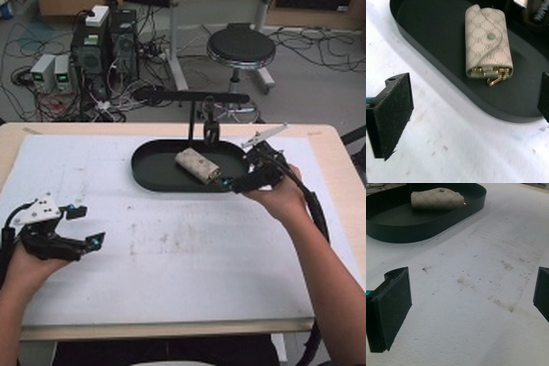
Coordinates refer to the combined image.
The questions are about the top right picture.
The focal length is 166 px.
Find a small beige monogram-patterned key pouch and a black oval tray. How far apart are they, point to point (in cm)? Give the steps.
Small beige monogram-patterned key pouch: pixel (489, 42), depth ≈ 21.1 cm
Black oval tray: pixel (532, 103), depth ≈ 21.3 cm
Difference in the image plane ≈ 9.6 cm
Depth difference = 21.3 − 21.1 = 0.2 cm
Total distance = √(difference in the image plane² + depth difference²) = √(9.6² + 0.2²) = 9.6 cm
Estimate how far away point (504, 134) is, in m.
0.198
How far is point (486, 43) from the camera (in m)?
0.211
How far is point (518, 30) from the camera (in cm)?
26.0
